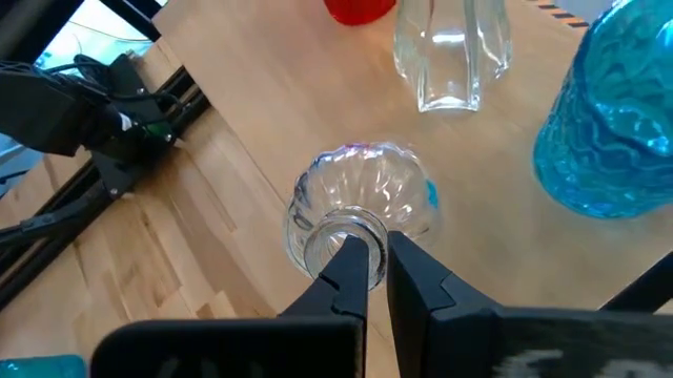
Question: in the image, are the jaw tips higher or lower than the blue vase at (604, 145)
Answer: lower

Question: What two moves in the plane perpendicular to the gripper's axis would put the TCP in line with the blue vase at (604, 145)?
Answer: right 3.0 inches / up 1.2 inches

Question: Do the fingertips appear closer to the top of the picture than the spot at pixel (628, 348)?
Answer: yes

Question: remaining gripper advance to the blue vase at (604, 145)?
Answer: 0.6 inches

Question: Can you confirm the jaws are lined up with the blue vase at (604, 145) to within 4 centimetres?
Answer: no

